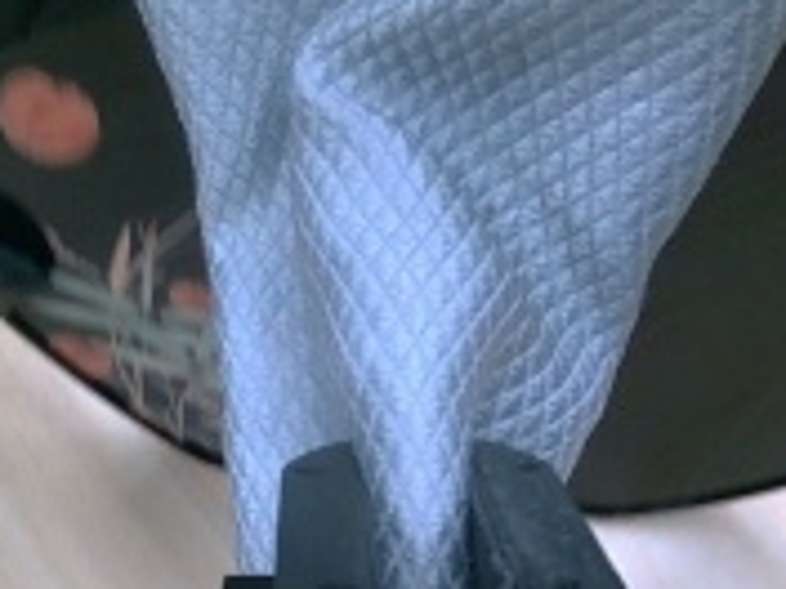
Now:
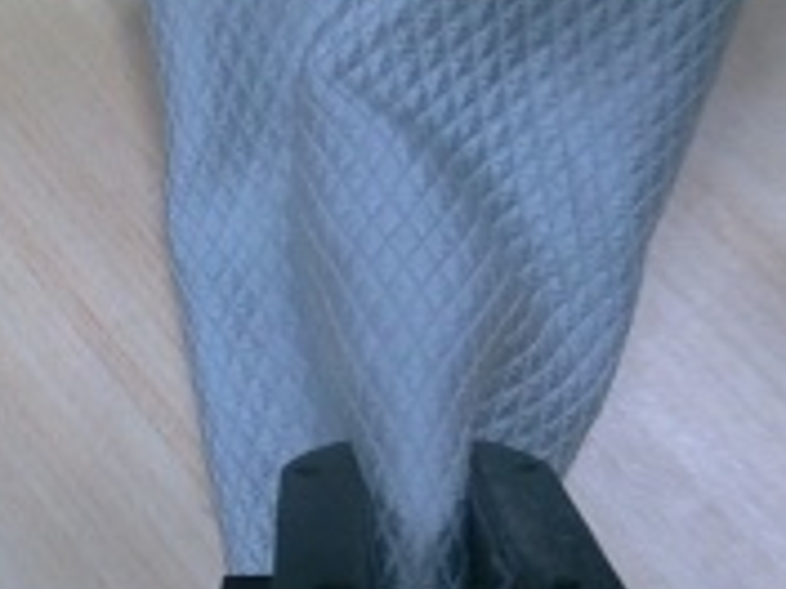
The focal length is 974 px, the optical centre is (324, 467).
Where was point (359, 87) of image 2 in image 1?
moved
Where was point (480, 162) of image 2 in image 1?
moved
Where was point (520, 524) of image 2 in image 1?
on the gripper
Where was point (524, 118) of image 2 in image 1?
moved
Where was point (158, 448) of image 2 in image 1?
out of view
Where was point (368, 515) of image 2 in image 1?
on the gripper
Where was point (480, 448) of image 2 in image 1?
on the gripper
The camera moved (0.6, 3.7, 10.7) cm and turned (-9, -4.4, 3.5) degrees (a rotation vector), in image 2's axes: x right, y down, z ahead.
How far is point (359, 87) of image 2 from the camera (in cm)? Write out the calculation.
Same point in image 1: it moved, so can't triangulate
Depth: about 9.2 cm
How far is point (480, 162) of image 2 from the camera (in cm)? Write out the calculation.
Same point in image 1: it moved, so can't triangulate
Depth: about 9.4 cm
